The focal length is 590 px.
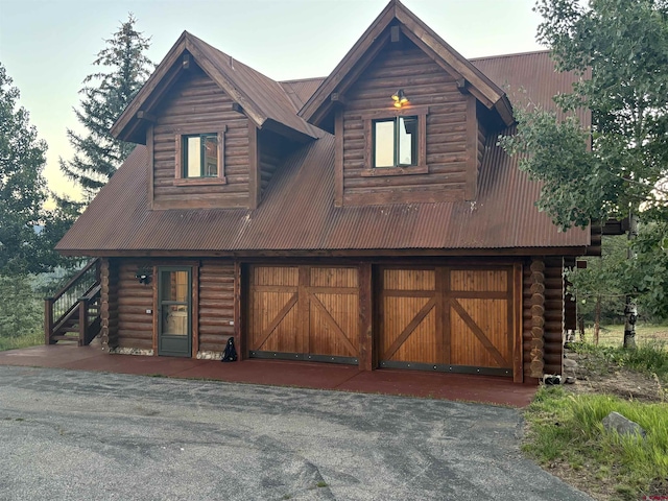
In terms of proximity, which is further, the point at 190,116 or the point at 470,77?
the point at 190,116

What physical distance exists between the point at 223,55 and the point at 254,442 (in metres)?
11.2

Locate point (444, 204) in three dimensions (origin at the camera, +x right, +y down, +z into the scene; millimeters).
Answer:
(2259, -953, 12125)

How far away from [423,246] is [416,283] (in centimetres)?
130

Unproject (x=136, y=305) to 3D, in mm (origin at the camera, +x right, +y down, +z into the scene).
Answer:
(-4924, 1364, 14711)

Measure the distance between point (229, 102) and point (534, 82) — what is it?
24.5ft

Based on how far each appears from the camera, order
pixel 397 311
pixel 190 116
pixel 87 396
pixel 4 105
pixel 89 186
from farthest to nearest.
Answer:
pixel 89 186
pixel 4 105
pixel 190 116
pixel 397 311
pixel 87 396

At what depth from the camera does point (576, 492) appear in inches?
235

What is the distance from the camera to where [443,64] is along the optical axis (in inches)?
480

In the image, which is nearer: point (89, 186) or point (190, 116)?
point (190, 116)

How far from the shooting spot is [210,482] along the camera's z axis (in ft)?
20.7

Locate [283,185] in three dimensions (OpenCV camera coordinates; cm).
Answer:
(-121, -156, 1417)

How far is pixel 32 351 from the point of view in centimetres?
1538

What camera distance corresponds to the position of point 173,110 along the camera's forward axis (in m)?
14.8

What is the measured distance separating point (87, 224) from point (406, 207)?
8136 millimetres

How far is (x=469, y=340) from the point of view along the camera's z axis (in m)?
11.7

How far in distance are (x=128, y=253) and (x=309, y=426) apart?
7332 mm

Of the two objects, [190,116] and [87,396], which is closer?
[87,396]

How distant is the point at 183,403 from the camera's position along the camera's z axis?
977cm

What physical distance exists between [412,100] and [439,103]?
0.61m

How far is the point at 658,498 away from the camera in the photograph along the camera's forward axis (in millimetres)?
5719

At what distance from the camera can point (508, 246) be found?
34.2 feet

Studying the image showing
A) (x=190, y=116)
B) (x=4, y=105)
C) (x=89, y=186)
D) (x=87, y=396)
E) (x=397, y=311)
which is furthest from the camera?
(x=89, y=186)
